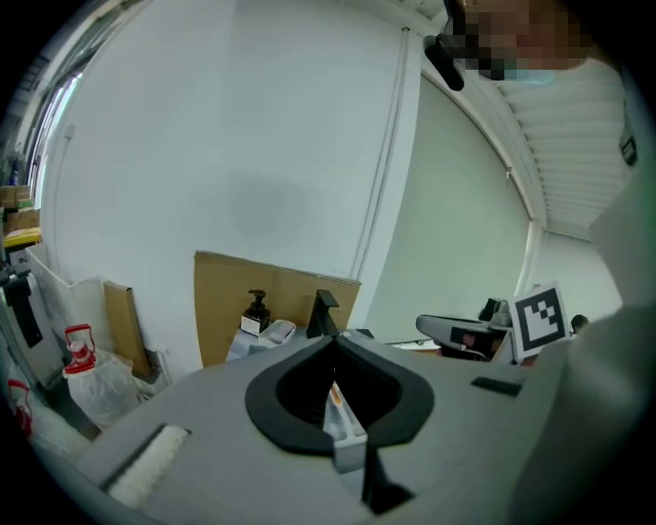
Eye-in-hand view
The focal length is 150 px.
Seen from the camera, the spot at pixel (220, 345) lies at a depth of five hundred twelve millimetres.
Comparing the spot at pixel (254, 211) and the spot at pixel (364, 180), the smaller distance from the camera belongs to the spot at pixel (254, 211).
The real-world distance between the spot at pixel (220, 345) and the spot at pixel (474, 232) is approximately one thousand eight hundred thirty-nine millimetres.
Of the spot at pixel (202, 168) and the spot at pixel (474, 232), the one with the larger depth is the spot at pixel (474, 232).
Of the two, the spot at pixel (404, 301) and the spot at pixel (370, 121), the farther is the spot at pixel (404, 301).
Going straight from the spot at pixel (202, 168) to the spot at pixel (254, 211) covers two hundred forty millimetres.
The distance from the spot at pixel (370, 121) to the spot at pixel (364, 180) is two hundred sixty-two millimetres.
